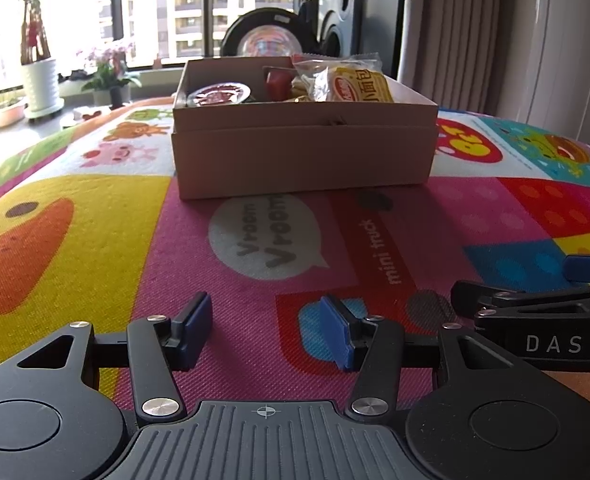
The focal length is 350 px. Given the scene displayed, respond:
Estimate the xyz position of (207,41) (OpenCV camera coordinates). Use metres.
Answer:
(-0.622, -1.450, 2.272)

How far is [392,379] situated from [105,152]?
1.029ft

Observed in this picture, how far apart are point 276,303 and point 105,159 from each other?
0.216m

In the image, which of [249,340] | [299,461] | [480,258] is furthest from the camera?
[480,258]

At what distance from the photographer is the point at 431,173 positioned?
30.1cm

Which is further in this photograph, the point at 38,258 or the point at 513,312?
the point at 38,258

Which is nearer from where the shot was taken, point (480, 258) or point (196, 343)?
point (196, 343)

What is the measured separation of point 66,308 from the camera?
0.485ft

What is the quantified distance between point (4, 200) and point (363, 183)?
0.296 metres

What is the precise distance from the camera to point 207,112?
0.679 feet

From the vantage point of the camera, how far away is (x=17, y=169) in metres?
0.433

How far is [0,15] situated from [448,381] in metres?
3.489

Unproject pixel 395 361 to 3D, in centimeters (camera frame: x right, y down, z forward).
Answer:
(2.5, 2.9, 8.1)

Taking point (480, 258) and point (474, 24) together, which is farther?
point (474, 24)

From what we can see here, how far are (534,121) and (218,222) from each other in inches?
32.27

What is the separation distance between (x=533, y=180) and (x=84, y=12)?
2.914 meters

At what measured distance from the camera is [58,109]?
201.1 centimetres

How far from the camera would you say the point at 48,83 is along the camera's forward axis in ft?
6.153

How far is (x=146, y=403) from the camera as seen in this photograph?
0.061 m

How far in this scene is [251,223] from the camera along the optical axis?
224mm

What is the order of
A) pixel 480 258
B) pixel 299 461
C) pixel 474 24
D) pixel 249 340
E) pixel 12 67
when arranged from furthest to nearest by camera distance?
pixel 12 67 → pixel 474 24 → pixel 480 258 → pixel 249 340 → pixel 299 461

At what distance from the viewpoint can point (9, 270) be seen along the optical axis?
156 mm

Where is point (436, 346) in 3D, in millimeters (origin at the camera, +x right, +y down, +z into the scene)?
(40, 30, 93)
